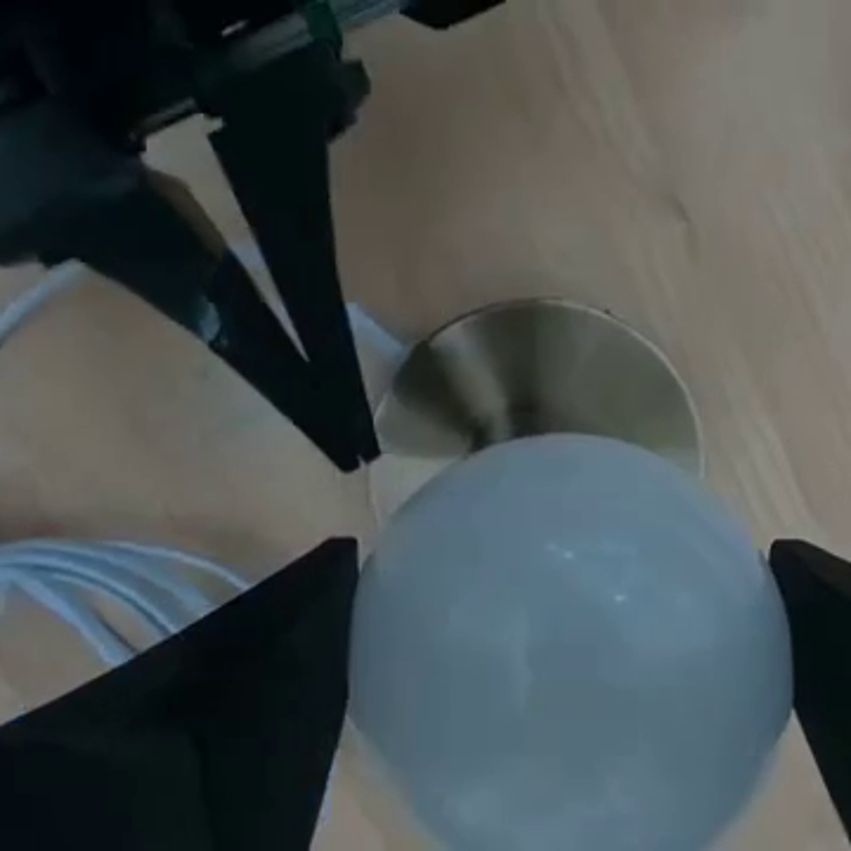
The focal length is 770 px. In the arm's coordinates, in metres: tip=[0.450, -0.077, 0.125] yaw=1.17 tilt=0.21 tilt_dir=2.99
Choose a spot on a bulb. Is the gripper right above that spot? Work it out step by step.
Bulb: pixel (573, 651)
Spot straight below the gripper: (568, 560)
Error right in the image ≈ -0.001 m
Error up in the image ≈ -0.004 m
Image right, in the arm's axes = (cos(yaw), sin(yaw)) = (cos(1.17), sin(1.17)) = (0.390, 0.921)
Image up, in the arm's axes = (-sin(yaw), cos(yaw)) = (-0.921, 0.390)
Move = error right · image right + error up · image up = -0.001 · (0.390, 0.921) + (-0.004) · (-0.921, 0.390) = (0.003, -0.002) m
Target = tip + move = (0.450, -0.077) + (0.003, -0.002) = (0.453, -0.079) m
Distance to move = √(0.003² + (-0.002)²) = 0.004 m
Lined up (within 0.02 m)? 0.004 < 0.02, so yes
